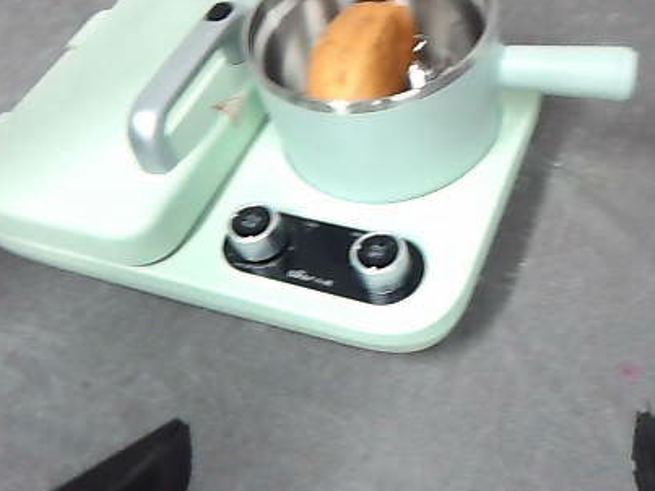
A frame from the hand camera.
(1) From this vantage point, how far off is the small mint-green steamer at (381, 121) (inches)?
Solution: 16.3 inches
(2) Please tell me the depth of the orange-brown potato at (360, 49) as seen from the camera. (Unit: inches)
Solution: 17.2 inches
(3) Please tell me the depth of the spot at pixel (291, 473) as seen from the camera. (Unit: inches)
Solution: 17.0 inches
